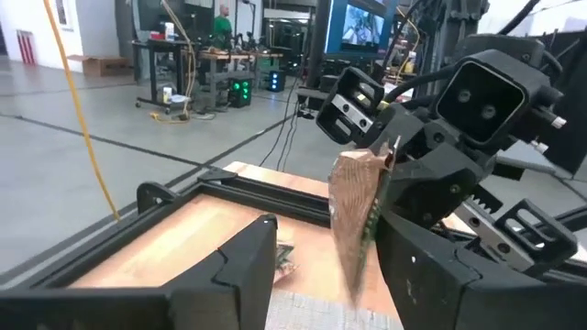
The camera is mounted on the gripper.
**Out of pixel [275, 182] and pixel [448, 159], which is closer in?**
pixel [448, 159]

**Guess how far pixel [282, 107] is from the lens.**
208.3 in

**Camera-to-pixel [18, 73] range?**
202.7 in

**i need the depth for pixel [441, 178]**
6.7 in

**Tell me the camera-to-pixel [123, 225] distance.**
17.0 in

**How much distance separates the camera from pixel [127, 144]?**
122.6 in

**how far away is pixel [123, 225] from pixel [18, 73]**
268.0 in

